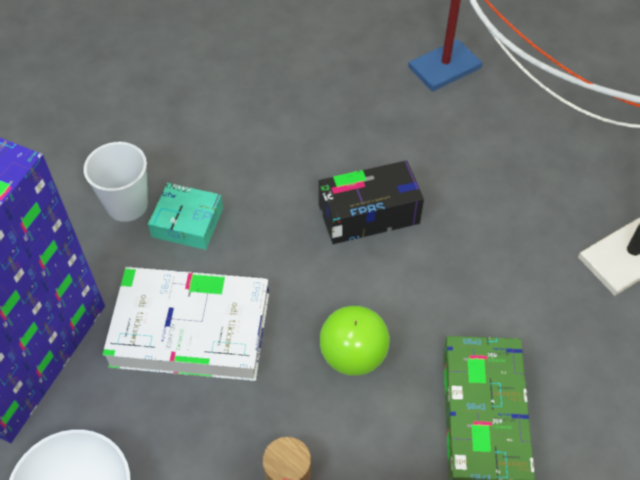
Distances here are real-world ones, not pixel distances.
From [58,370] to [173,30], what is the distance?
0.595m

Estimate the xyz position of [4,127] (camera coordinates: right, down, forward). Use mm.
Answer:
(-455, -162, 1260)

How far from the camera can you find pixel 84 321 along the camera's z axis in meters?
1.055

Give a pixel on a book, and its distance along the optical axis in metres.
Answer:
(188, 323), 1.043 metres

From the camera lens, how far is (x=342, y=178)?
3.725ft

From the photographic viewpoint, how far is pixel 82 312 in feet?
3.417

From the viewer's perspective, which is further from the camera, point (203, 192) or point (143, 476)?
point (203, 192)

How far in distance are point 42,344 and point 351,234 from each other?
1.331ft

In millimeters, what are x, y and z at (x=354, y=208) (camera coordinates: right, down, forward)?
(44, -40, 1108)

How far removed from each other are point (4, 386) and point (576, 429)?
63.9 centimetres

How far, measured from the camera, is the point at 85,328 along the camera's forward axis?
1.064 metres

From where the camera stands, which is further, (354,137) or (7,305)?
(354,137)

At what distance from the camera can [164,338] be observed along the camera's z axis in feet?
3.384

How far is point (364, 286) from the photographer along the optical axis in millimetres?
1110

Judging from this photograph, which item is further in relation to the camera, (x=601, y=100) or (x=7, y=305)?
(x=601, y=100)

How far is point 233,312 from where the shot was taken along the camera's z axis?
1051 mm

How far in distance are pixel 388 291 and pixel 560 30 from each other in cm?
55.8

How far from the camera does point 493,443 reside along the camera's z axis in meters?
0.954
